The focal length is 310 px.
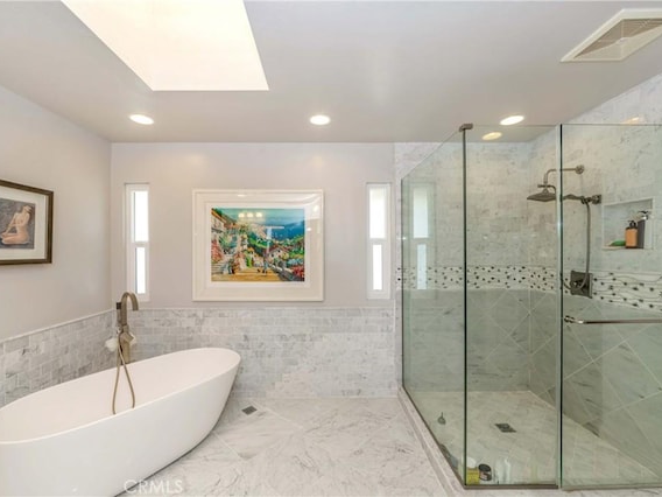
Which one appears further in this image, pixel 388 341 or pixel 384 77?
pixel 388 341

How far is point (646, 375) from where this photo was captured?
1935 mm

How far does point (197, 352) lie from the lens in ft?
8.85

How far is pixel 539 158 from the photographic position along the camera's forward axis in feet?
7.61

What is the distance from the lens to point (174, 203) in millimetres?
2861

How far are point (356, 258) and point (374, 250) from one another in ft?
0.67

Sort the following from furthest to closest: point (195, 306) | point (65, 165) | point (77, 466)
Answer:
point (195, 306) > point (65, 165) > point (77, 466)

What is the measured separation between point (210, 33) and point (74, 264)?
2018 millimetres

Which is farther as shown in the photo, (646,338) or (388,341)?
(388,341)

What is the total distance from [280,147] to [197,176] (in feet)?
2.70

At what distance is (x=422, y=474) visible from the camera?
1949 millimetres

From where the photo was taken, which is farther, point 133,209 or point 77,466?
point 133,209

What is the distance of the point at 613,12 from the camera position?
1330 mm

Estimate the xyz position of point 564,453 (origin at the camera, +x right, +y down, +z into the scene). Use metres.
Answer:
(1.37, 1.20, 1.87)

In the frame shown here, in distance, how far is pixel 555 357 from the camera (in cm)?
208

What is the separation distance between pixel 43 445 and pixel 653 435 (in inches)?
128

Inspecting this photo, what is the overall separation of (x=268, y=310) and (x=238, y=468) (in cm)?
124

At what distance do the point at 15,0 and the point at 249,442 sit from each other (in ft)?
8.72

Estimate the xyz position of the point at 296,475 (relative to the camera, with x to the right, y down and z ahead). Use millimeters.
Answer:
(-215, 1397, 1908)

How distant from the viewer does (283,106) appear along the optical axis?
2131 millimetres

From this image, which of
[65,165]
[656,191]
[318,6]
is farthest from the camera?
[65,165]

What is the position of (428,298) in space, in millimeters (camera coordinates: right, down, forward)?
(811, 414, 2627)

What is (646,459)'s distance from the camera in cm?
189
